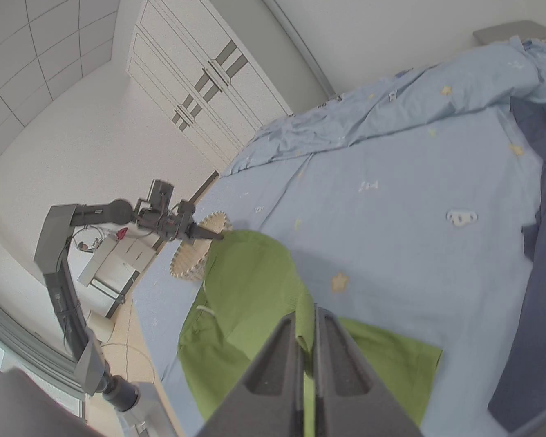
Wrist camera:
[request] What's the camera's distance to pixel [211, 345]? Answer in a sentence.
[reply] Along the camera's viewing axis, pixel [211, 345] is 41.9 centimetres out.
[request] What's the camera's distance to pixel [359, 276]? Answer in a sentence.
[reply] Along the camera's viewing axis, pixel [359, 276] is 33.7 centimetres out.
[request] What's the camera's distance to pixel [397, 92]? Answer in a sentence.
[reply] Along the camera's viewing axis, pixel [397, 92] is 54.3 centimetres out.
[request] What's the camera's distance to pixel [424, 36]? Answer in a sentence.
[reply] Along the camera's viewing axis, pixel [424, 36] is 83.1 centimetres out.
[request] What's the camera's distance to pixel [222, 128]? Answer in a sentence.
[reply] Along the camera's viewing axis, pixel [222, 128] is 188.4 centimetres out.
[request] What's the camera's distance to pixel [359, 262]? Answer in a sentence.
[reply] Along the camera's viewing axis, pixel [359, 262] is 35.3 centimetres out.
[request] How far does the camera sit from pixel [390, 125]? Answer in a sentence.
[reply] The z-distance from the camera to pixel [390, 125] is 53.0 centimetres.
